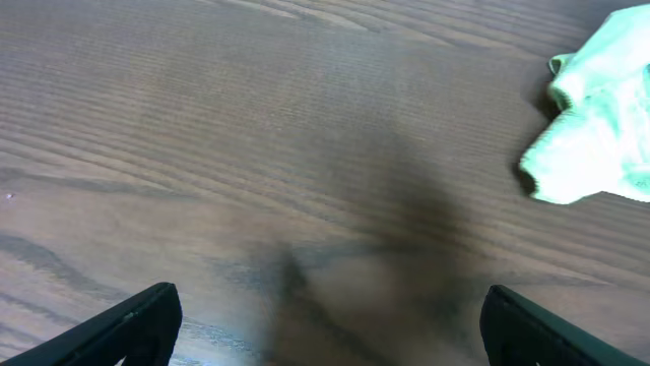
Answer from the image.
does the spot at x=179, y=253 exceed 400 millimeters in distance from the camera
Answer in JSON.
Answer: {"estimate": false}
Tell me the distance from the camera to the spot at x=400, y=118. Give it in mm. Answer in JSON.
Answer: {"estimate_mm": 241}
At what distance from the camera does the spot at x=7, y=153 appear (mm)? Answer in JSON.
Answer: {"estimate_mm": 219}
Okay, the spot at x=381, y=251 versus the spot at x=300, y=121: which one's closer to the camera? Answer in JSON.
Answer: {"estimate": "spot at x=381, y=251"}
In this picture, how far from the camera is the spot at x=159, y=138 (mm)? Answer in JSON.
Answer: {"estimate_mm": 227}
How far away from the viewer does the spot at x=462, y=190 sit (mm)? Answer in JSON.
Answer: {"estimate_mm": 216}
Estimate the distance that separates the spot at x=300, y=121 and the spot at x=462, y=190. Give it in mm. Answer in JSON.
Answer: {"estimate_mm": 121}
